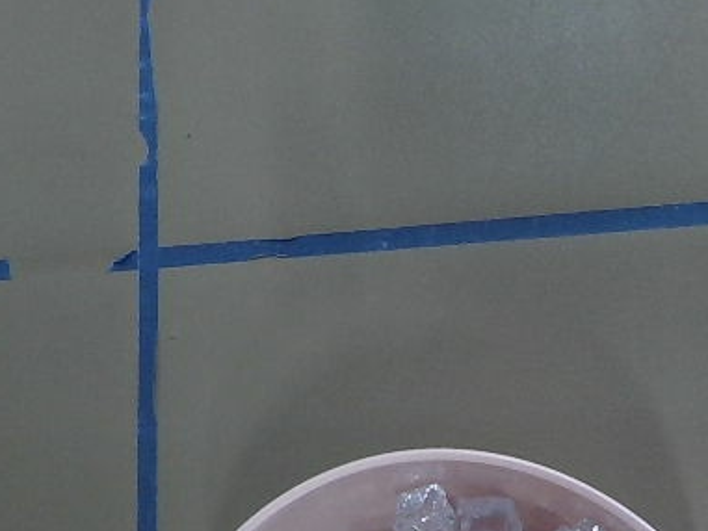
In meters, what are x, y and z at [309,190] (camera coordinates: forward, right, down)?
(0.403, -0.020, -0.035)

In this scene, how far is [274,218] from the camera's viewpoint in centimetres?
40.6

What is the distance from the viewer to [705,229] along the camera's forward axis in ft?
1.17

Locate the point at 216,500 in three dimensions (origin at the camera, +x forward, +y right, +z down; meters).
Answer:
(0.394, -0.062, 0.106)

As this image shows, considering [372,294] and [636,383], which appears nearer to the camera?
[636,383]

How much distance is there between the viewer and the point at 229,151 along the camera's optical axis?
1.365 feet

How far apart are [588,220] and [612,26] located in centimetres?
8.9

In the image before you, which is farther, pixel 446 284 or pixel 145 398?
pixel 145 398

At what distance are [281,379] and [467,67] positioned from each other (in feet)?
0.55

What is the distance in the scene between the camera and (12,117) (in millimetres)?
448

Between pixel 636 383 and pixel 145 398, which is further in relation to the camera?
pixel 145 398

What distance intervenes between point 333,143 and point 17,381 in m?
0.19

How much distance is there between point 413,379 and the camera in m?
0.38

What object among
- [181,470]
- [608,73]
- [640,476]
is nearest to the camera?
[640,476]

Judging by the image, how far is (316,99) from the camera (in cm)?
40.9

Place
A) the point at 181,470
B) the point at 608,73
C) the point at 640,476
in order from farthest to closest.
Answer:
the point at 181,470 → the point at 608,73 → the point at 640,476

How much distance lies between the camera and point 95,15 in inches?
17.49

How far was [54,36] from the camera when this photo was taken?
1.472 feet

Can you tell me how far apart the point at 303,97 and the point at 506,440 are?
0.605ft

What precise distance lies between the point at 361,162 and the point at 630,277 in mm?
132

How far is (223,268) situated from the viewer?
1.341 feet

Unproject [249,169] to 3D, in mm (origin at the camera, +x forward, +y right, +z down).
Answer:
(412, -49, -45)

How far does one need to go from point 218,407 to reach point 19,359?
0.10m
